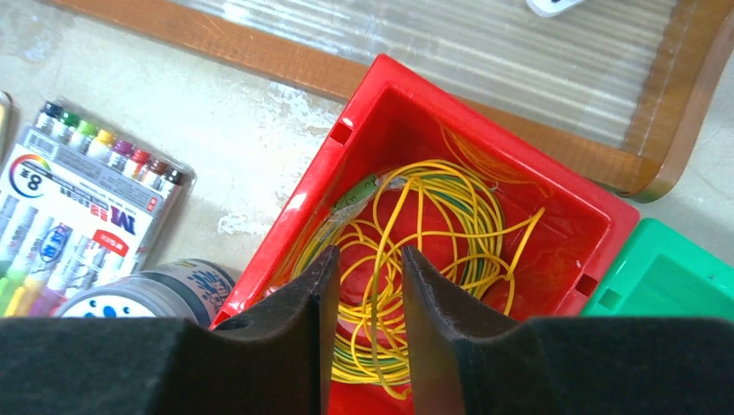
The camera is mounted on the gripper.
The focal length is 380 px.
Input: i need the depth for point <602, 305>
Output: 0.143 m
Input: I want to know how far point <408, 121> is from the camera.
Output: 0.167 m
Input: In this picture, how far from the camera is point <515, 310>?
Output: 0.172 m
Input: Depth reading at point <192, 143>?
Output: 0.228 m
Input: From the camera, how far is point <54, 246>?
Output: 0.222 m
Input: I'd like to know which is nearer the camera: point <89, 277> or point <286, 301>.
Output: Point <286, 301>
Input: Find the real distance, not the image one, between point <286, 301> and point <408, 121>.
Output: 0.105 m
